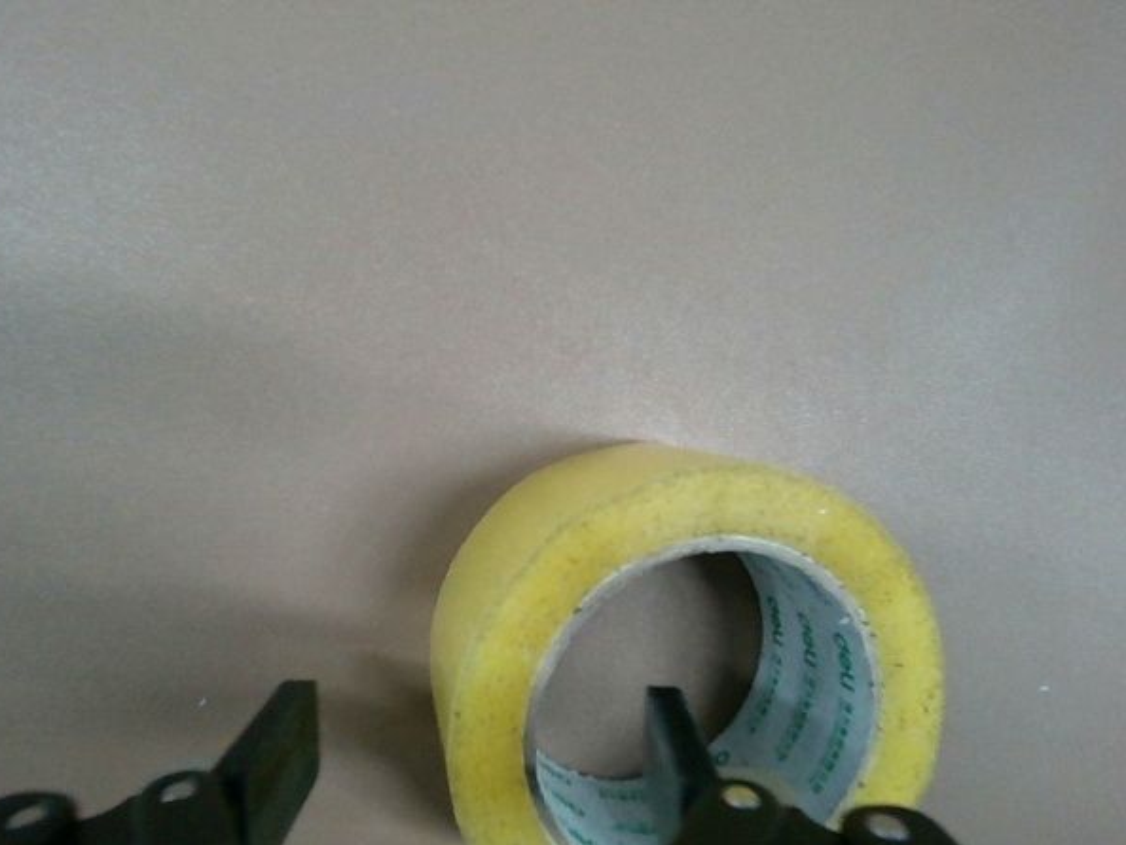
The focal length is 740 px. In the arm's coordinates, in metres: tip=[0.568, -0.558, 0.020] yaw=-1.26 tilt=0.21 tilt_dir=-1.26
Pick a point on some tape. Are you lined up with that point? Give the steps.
Tape: pixel (838, 719)
Spot straight below the gripper: (481, 740)
Offset right in the picture ≈ 0.083 m
Offset up in the picture ≈ 0.000 m
Picture right, in the arm's axes = (cos(yaw), sin(yaw)) = (cos(-1.26), sin(-1.26)) = (0.306, -0.952)
Picture up, in the arm's axes = (-sin(yaw), cos(yaw)) = (0.952, 0.306)
Move = offset right × picture right + offset up × picture up = 0.083 × (0.306, -0.952) + 0.000 × (0.952, 0.306) = (0.025, -0.079) m
Goal = tip + move = (0.568, -0.558) + (0.025, -0.079) = (0.593, -0.637) m
Distance to move = √(0.025² + (-0.079)²) = 0.083 m
Lined up (within 0.02 m)? 0.083 ≥ 0.02, so no
